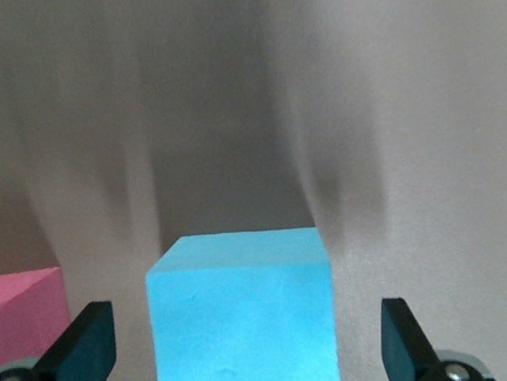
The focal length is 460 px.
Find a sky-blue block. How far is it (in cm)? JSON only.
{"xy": [241, 327], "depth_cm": 14.4}
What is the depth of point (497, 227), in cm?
20.4
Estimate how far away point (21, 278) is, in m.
0.195
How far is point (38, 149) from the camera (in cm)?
20.4
